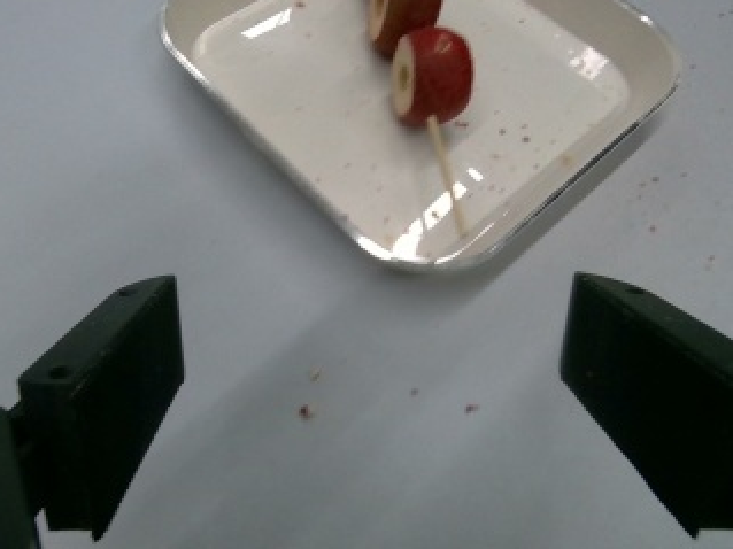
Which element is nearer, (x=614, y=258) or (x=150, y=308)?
(x=150, y=308)

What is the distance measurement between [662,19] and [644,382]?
0.703ft

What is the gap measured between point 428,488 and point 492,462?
1.9 cm

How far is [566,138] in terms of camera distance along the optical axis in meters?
0.189

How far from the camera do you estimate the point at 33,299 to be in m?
0.140

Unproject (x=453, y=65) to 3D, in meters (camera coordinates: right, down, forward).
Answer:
(0.028, -0.068, 0.166)

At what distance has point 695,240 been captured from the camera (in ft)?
0.593

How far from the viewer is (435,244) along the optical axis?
16.3 cm

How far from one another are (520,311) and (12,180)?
17.1cm

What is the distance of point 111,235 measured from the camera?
15.2 centimetres

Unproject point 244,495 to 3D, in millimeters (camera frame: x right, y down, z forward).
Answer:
(-32, 57, 127)

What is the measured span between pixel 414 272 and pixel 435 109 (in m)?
0.057

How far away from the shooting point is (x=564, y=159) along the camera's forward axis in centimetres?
18.5

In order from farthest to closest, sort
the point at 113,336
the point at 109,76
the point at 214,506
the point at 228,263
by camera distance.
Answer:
the point at 109,76 → the point at 228,263 → the point at 214,506 → the point at 113,336

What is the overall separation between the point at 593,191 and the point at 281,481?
143 millimetres

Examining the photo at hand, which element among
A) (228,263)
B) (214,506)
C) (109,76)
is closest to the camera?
(214,506)

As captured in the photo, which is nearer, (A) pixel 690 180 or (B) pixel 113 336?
(B) pixel 113 336

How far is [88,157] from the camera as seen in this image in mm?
163

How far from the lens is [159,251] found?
0.499 ft

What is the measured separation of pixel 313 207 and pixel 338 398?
0.063 metres

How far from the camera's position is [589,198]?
18.3cm

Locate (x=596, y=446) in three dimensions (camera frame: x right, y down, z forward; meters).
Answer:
(0.064, 0.048, 0.146)

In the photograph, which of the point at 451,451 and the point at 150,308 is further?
the point at 451,451
